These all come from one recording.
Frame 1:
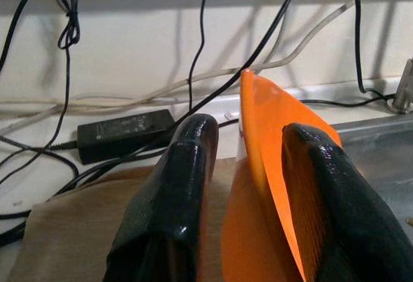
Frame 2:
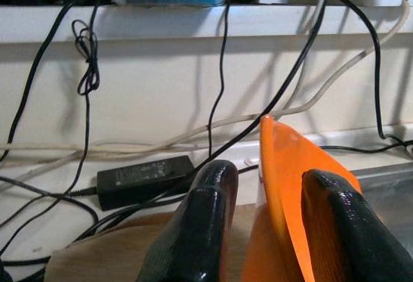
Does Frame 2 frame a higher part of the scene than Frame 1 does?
yes
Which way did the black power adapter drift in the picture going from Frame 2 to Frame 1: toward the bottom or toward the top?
toward the top
